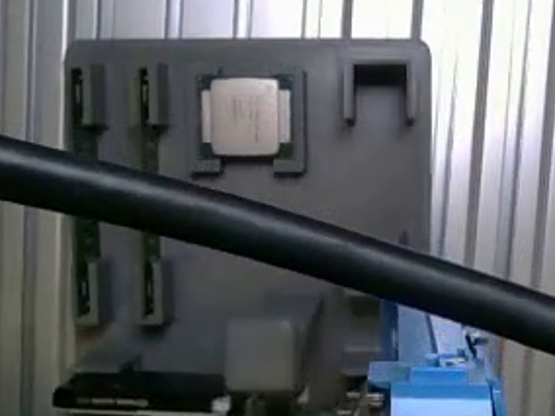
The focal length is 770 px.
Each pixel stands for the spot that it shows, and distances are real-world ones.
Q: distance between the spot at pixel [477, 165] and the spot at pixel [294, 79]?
11.4 cm.
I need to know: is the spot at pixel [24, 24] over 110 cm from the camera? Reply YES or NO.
NO.
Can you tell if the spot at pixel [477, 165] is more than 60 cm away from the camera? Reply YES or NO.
NO.
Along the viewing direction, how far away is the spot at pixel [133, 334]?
45.0 cm.
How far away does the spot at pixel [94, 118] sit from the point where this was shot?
43.9 cm.
